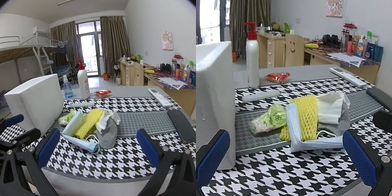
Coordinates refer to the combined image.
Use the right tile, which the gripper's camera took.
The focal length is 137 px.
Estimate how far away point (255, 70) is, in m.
0.398
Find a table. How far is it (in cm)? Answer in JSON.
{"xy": [276, 177], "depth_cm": 17.6}
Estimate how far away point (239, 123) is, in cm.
27.9
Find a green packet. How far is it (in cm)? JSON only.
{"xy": [271, 118], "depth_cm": 25.9}
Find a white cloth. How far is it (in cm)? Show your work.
Pixel: (329, 110)
Opposite edges: (332, 91), (334, 124)
Size in the image = √((334 - 332)² + (124 - 91)²) = 33 px
Real size ≈ 6.5 cm
Distance from the camera = focal length × real size / size in the image = 137 × 6.5 / 33 = 27.0 cm
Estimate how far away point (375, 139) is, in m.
0.246
